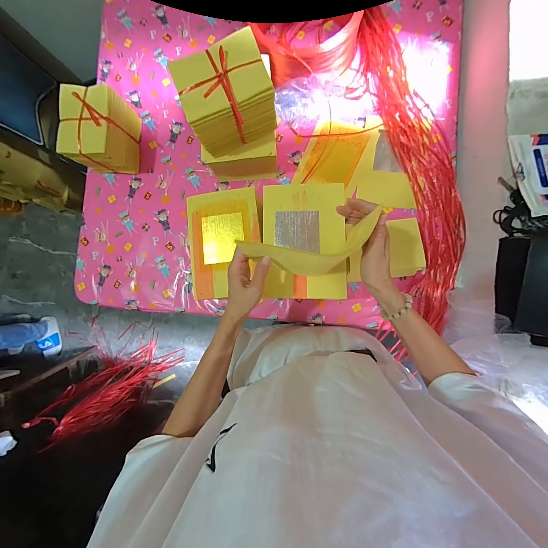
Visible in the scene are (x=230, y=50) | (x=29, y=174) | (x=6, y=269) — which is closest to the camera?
(x=230, y=50)

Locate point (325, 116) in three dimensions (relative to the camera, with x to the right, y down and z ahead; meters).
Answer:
(0.134, -0.412, 0.653)

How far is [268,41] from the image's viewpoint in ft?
1.824

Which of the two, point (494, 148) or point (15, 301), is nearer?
point (494, 148)

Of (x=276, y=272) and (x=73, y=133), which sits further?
(x=73, y=133)

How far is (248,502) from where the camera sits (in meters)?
0.177

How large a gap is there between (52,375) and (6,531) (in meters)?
0.582

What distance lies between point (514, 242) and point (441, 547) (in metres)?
0.500

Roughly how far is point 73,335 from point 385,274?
1.811m

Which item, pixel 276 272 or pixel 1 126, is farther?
pixel 1 126

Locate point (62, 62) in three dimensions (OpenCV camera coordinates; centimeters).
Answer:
(-90.2, -90.2, 106.6)

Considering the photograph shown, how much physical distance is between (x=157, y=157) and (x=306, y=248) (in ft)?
1.681

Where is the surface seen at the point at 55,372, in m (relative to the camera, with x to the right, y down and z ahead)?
(-1.139, 0.510, 1.298)

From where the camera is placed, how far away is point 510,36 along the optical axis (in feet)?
1.634

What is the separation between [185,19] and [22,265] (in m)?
1.625

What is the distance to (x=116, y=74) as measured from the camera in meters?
0.706

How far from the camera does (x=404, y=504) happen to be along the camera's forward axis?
0.161 m

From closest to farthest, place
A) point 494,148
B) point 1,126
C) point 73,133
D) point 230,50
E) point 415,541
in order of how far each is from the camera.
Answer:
point 415,541
point 230,50
point 494,148
point 73,133
point 1,126

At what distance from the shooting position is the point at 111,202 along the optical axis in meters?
0.694

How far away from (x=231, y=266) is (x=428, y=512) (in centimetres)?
32.6

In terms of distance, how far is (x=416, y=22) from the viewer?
0.640 meters

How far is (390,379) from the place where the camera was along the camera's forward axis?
0.368m

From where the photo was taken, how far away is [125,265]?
679 millimetres
